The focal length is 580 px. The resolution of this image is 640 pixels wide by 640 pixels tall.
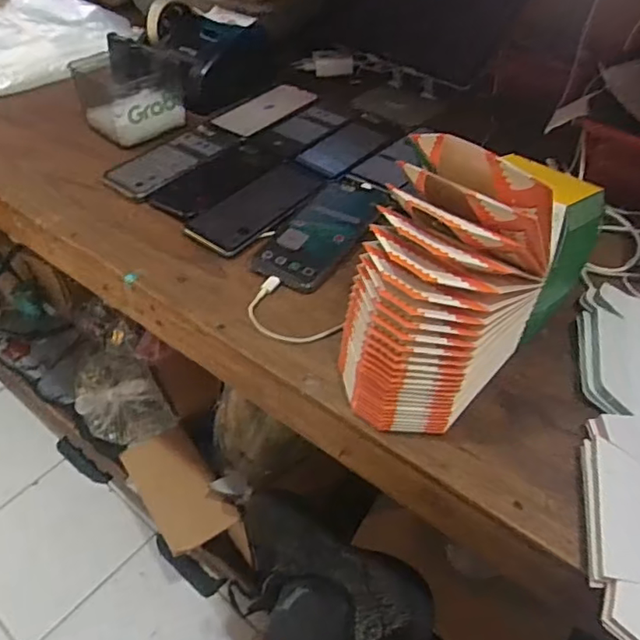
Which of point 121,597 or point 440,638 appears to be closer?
point 440,638

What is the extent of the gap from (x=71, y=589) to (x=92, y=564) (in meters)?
0.056

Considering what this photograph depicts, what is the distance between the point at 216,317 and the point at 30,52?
0.641m

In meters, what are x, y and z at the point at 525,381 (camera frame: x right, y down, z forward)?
(0.172, 0.052, 0.481)

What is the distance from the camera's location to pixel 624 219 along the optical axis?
0.613m

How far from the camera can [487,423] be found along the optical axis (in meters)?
0.464

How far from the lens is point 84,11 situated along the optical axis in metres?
0.958

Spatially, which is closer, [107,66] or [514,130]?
[514,130]

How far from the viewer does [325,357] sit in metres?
0.505

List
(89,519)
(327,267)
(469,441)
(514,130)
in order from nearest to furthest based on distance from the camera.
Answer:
(469,441) < (327,267) < (514,130) < (89,519)

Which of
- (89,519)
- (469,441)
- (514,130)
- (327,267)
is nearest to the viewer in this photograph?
(469,441)

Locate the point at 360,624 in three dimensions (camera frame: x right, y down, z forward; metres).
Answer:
(0.038, 0.285, 0.540)

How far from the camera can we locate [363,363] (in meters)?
0.431

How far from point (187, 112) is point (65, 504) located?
910 millimetres

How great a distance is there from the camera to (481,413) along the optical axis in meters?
0.468

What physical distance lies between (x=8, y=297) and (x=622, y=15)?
4.463ft

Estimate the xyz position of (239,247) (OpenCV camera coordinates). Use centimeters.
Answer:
(-8.4, -7.6, 60.3)

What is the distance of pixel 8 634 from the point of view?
42.69 inches

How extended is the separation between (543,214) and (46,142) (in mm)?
661

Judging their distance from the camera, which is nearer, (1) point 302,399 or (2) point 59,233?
(1) point 302,399

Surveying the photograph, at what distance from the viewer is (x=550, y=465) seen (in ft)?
1.421

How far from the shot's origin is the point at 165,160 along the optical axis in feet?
2.354

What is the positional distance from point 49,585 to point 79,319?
1.902ft
